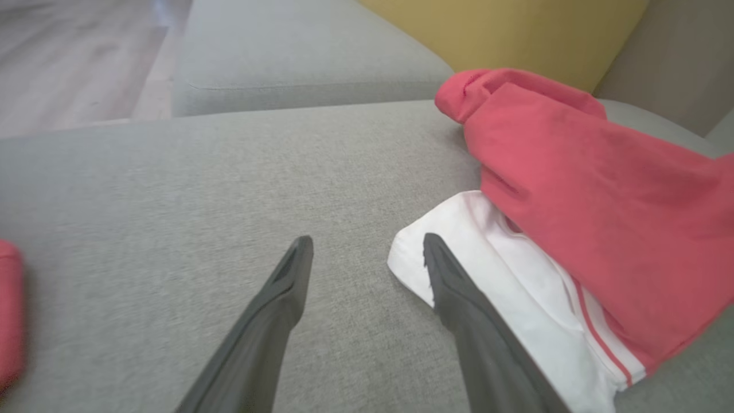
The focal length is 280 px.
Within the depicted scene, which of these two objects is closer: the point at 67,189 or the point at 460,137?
the point at 67,189

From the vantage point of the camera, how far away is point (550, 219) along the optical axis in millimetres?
153

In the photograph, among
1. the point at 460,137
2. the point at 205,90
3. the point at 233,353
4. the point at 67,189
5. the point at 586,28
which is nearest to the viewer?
the point at 233,353

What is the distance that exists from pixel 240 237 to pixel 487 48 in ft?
2.049

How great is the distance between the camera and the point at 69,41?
1.389 meters

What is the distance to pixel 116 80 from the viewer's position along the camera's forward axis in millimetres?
1120

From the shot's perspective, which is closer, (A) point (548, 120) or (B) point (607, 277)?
(B) point (607, 277)

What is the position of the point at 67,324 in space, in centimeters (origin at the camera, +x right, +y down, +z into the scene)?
(-14.7, 5.2, 13.0)

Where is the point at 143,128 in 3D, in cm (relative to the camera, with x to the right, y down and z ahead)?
(-21.4, -8.7, 26.1)

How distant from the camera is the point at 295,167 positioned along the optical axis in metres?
0.229

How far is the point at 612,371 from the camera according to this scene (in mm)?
136

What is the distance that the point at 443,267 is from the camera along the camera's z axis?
86mm

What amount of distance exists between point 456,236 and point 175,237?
17.1cm

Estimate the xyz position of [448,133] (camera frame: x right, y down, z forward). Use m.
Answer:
(0.086, -0.089, 0.293)

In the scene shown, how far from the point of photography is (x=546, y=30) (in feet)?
1.613

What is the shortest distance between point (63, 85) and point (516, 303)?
1696 mm

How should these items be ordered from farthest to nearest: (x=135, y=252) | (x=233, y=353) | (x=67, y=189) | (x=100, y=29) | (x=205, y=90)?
(x=100, y=29)
(x=205, y=90)
(x=67, y=189)
(x=135, y=252)
(x=233, y=353)

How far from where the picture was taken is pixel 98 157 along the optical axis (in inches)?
8.77

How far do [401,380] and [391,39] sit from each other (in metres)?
0.702

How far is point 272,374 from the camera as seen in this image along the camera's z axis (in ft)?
0.229

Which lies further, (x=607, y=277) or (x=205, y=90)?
(x=205, y=90)

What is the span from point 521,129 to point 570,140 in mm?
30

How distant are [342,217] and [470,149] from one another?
4.13 inches
